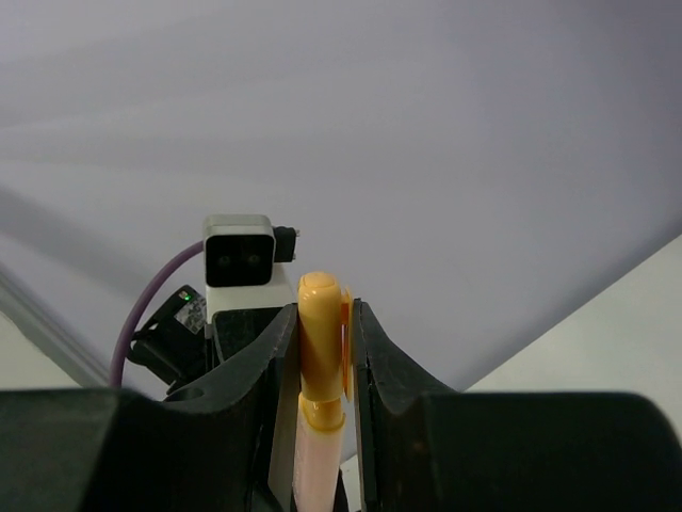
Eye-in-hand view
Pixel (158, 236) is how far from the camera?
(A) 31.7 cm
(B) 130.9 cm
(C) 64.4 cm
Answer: (C) 64.4 cm
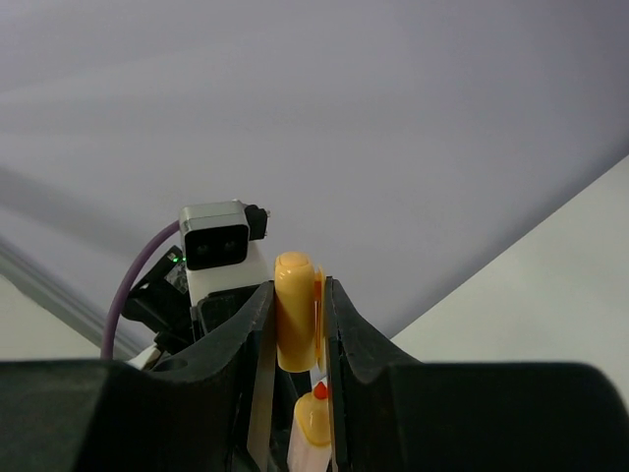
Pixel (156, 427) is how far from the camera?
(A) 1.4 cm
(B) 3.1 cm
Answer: (B) 3.1 cm
